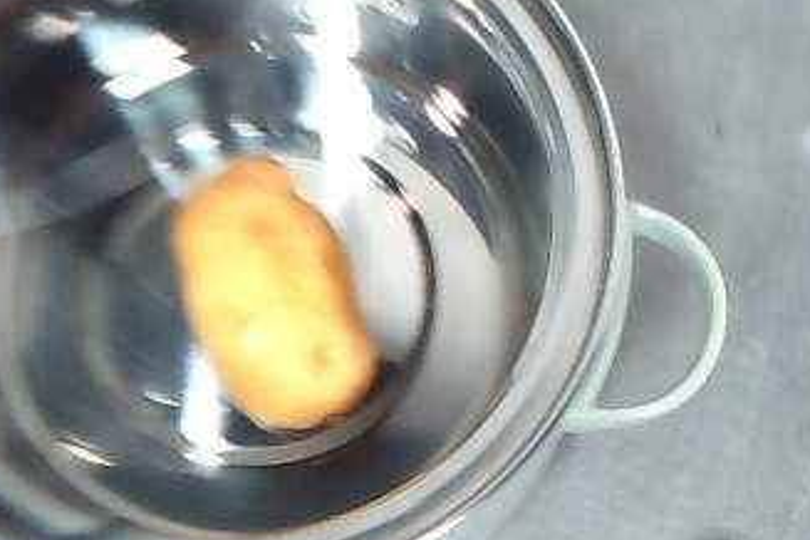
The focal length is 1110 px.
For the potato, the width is 5.4 cm.
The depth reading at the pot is 32.6 cm.
